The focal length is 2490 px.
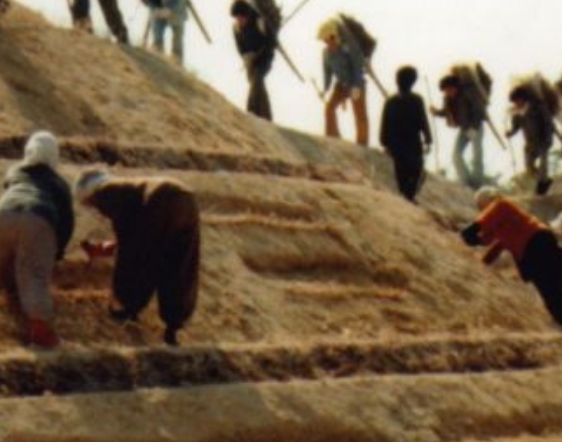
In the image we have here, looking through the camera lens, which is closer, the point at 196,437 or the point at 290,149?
the point at 196,437

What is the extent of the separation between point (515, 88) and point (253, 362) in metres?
14.0

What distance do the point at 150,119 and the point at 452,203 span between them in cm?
661

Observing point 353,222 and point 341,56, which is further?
point 341,56

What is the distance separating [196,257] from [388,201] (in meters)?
7.38

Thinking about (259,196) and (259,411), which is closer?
(259,411)

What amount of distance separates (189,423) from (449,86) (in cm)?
1419

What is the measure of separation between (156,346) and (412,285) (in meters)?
4.94

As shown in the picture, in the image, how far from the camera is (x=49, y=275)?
1829 centimetres

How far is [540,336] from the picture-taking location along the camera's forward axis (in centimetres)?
2281

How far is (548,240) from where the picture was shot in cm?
2381

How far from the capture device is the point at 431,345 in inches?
839

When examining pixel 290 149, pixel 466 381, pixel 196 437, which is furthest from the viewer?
pixel 290 149

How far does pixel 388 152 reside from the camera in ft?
93.7

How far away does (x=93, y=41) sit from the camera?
87.9 feet

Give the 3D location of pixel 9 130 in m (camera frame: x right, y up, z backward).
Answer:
(-2.48, 0.83, -22.76)

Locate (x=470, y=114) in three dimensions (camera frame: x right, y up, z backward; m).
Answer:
(2.36, 1.33, -31.04)

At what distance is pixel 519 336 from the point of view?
22.5 metres

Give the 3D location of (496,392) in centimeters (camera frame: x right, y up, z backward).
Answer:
(181, -143, -2081)

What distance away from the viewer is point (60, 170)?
22.0 m

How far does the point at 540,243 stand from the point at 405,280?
57.3 inches

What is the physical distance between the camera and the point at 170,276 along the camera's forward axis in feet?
61.7

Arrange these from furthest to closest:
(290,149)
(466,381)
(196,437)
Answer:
(290,149)
(466,381)
(196,437)
